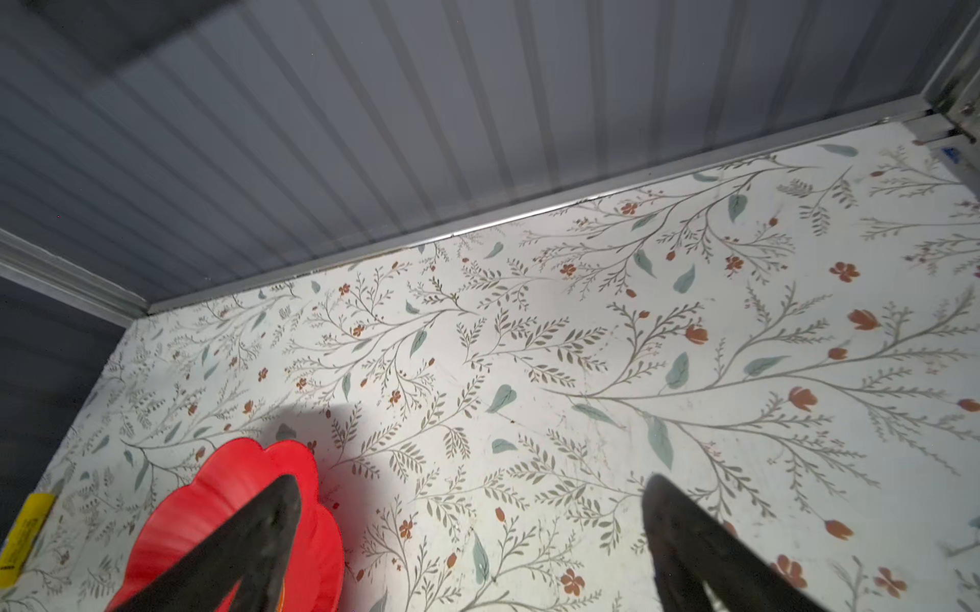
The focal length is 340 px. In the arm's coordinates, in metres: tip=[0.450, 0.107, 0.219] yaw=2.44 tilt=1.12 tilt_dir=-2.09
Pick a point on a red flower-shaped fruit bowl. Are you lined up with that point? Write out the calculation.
Red flower-shaped fruit bowl: at (243, 468)
Spot straight below the gripper: (566, 534)
Error right in the picture ≈ -0.302 m
Error up in the picture ≈ 0.057 m
Picture right, in the arm's axes = (cos(yaw), sin(yaw)) = (cos(2.44), sin(2.44)) = (-0.764, 0.645)
Picture up, in the arm's axes = (-sin(yaw), cos(yaw)) = (-0.645, -0.764)
Move = error right · picture right + error up · picture up = -0.302 · (-0.764, 0.645) + 0.057 · (-0.645, -0.764) = (0.194, -0.238) m
Target = tip + move = (0.450, 0.107) + (0.194, -0.238) = (0.644, -0.131) m
Length of the move = √(0.194² + (-0.238)²) = 0.307 m
Lined up (within 0.02 m)? 0.307 ≥ 0.02, so no
